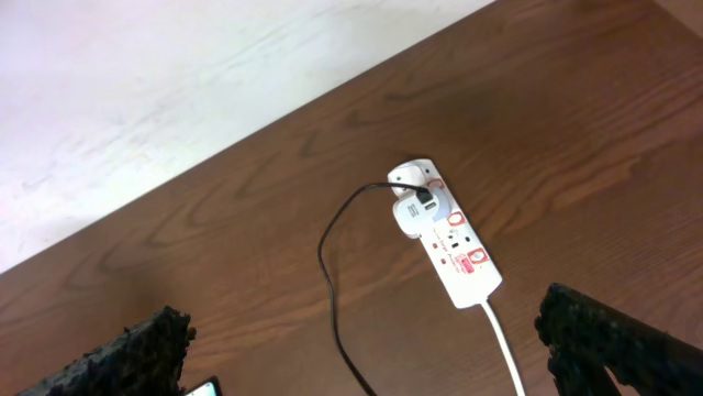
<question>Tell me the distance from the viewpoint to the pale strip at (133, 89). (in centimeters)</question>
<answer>Around 49.7 cm.</answer>
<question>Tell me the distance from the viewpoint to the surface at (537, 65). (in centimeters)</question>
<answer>Around 52.7 cm.</answer>
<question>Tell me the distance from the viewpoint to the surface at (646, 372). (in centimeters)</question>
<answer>Around 6.1 cm.</answer>
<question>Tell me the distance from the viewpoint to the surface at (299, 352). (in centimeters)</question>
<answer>Around 48.9 cm.</answer>
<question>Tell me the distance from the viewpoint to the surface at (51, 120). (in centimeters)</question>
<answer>Around 49.1 cm.</answer>
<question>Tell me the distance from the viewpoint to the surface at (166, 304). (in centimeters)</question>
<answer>Around 58.6 cm.</answer>
